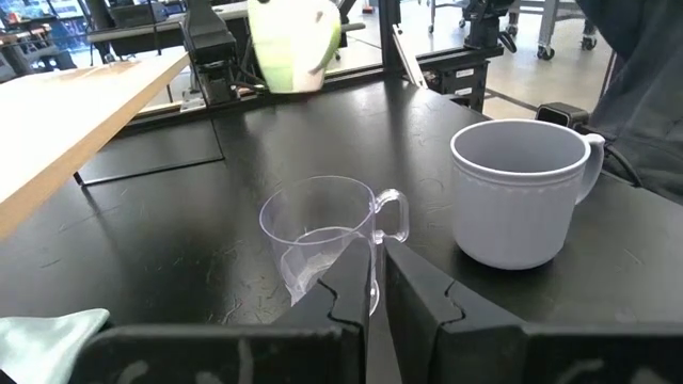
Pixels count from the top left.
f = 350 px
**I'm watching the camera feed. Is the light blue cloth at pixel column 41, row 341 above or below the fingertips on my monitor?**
below

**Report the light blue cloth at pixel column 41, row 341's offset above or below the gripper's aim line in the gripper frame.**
11.2 centimetres down

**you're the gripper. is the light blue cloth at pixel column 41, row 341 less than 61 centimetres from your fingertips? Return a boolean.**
true

